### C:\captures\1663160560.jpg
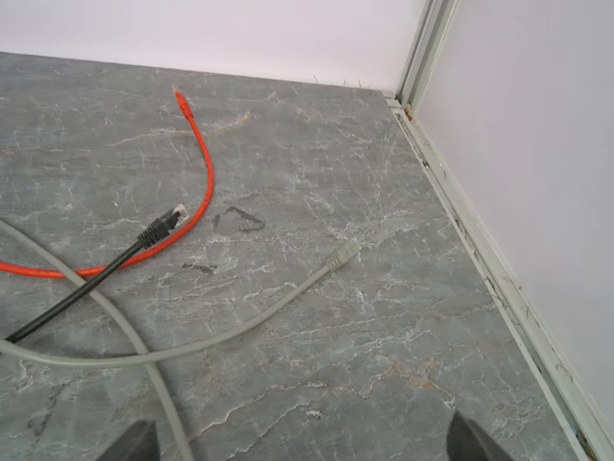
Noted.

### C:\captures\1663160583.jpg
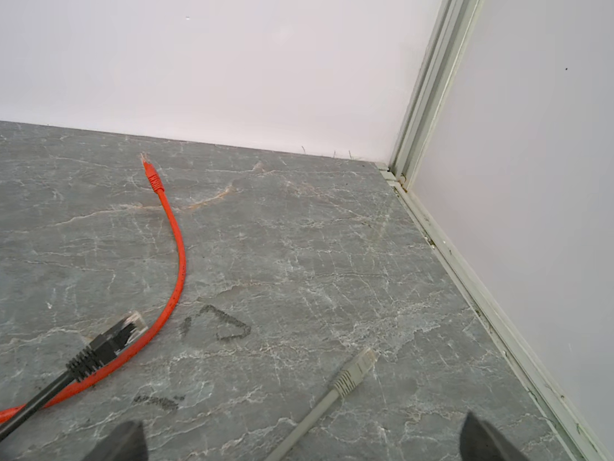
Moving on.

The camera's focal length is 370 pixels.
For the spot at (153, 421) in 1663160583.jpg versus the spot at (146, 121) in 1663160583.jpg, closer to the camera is the spot at (153, 421) in 1663160583.jpg.
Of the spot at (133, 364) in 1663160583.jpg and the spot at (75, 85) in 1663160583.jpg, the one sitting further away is the spot at (75, 85) in 1663160583.jpg.
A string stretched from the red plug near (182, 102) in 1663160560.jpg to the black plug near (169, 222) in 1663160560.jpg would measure 19 centimeters.
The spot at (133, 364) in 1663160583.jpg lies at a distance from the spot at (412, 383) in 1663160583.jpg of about 19 centimeters.
